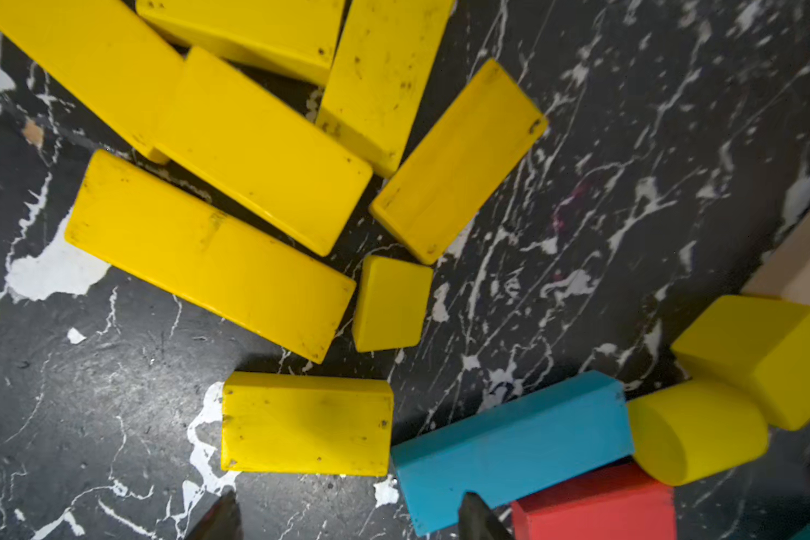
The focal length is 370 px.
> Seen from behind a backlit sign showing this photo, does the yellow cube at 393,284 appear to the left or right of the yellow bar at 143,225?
left
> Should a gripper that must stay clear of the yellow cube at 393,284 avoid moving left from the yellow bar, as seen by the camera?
no
